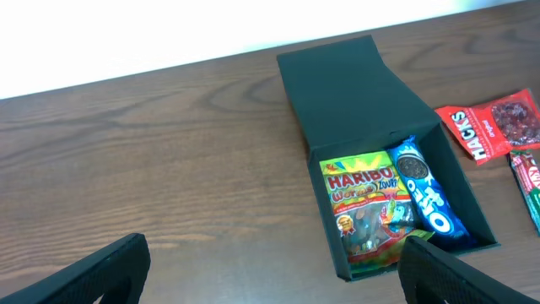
How far are the gripper fingertips from the box at (x=360, y=112)? Measure in cm. -> 38.4 centimetres
Checking alignment with the Oreo packet at (x=441, y=222): does the arm go left or right? -> right
tcp to the Oreo packet at (x=441, y=222) along the approach axis, how far
Measure in cm. -> 23.6 centimetres
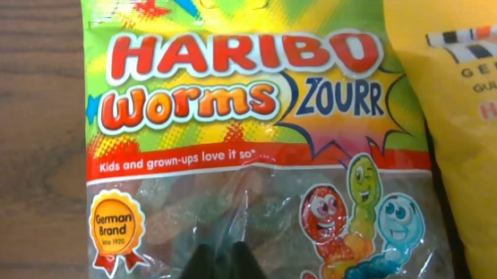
How far are the gripper fingertips from the yellow packet at (x=448, y=34)? Measure in cm. -> 11.5 centimetres
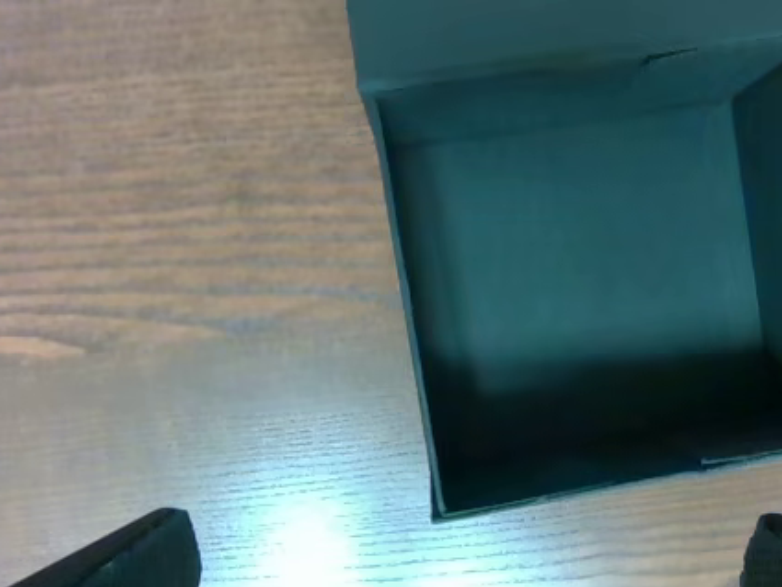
How far are the gripper fingertips from the box at (x=602, y=129)? Measure in cm. -> 28.5 centimetres
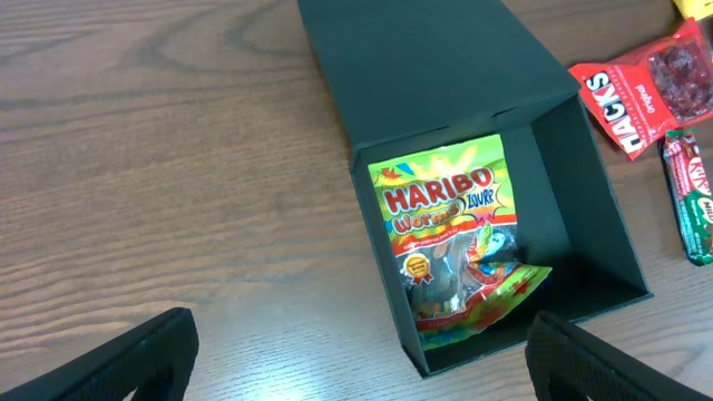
How far are the gripper fingertips from the box at (x=443, y=77)? Measure in cm. -> 27.1 centimetres
